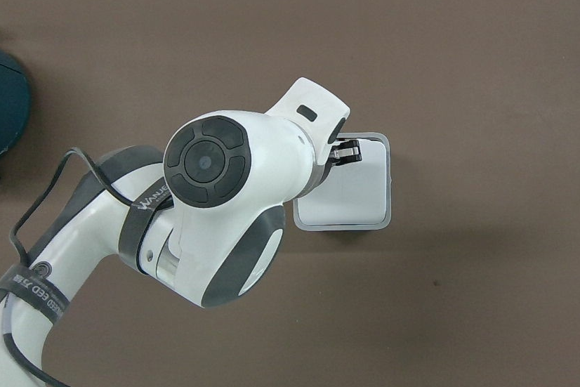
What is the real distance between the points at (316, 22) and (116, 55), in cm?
37.1
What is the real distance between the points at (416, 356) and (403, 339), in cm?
3.4
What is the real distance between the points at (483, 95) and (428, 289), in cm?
35.9
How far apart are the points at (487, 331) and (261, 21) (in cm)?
68.0
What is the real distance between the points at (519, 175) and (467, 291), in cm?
22.4
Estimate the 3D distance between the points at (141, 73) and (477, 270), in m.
0.698
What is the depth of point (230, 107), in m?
0.871
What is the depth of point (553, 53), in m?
0.879
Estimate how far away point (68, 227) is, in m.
0.413
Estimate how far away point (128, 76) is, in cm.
87.5
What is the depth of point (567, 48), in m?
0.879
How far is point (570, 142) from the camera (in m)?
0.853
